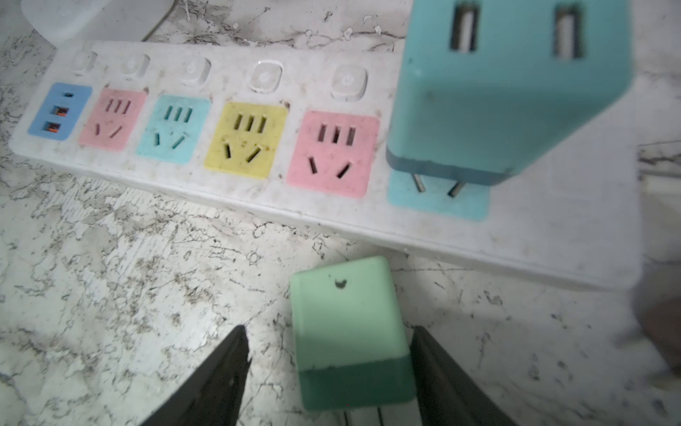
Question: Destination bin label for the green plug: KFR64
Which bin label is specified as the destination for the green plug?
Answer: The specified destination bin label for the green plug is KFR64.

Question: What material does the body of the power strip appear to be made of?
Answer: The body of the power strip appears to be made of plastic.

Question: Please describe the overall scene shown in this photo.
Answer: A white power strip with colourful socket panels lies on a pale, marbled surface. A teal block-shaped plug is at one of its sockets, and a smaller mint green plug is between two dark gripper fingers in the foreground.

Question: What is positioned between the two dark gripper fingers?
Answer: A mint green plug with metal prongs is between the two dark gripper fingers.

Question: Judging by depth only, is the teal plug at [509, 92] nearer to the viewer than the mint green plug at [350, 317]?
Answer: Yes

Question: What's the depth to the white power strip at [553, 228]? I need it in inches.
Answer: Around 3.0 in.

